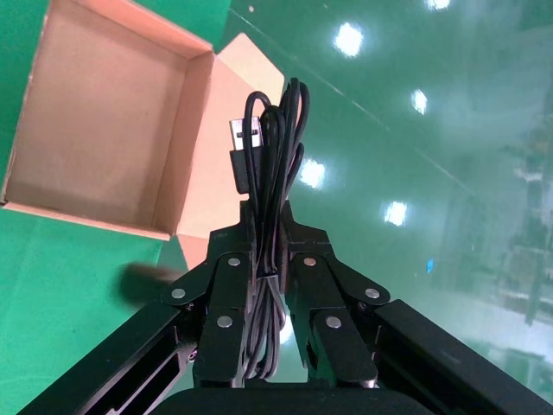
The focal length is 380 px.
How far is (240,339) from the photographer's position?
3.22 inches

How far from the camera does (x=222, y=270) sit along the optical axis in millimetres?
108

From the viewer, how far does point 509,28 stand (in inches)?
45.49

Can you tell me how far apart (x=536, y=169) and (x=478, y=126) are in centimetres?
50.9

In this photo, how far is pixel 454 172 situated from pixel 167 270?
798 mm

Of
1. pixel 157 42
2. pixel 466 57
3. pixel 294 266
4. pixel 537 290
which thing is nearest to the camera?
pixel 294 266

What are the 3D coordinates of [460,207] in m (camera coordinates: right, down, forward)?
(0.479, 0.002, 1.032)

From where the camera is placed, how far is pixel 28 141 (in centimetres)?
35.6

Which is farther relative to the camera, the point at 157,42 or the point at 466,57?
the point at 466,57

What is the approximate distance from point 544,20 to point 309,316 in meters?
1.668

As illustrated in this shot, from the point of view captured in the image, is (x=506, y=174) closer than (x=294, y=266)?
No

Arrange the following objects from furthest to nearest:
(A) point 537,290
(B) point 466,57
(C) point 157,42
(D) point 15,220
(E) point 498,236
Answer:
(A) point 537,290, (E) point 498,236, (B) point 466,57, (C) point 157,42, (D) point 15,220

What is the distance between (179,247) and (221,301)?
1.347ft

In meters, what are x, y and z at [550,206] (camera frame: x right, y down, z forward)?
(1.061, -0.004, 1.553)

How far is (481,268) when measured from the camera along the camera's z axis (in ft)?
3.804

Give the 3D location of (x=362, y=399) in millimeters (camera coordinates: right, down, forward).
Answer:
(15, 33, 65)

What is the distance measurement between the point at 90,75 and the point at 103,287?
0.239 m

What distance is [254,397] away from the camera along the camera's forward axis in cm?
6.4

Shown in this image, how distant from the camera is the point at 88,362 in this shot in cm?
7.5

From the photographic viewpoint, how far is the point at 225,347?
79 mm

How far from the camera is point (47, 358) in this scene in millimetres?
387

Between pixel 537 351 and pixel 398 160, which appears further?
pixel 537 351

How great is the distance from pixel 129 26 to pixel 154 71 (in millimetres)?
54
